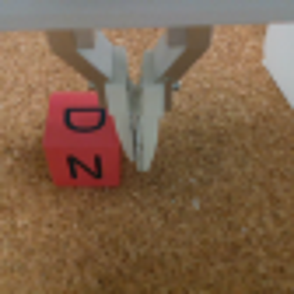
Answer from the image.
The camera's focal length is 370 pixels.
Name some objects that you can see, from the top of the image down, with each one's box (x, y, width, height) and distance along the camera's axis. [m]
white object: [262, 24, 32, 84]; 0.241 m
red letter cube: [42, 91, 80, 95]; 0.168 m

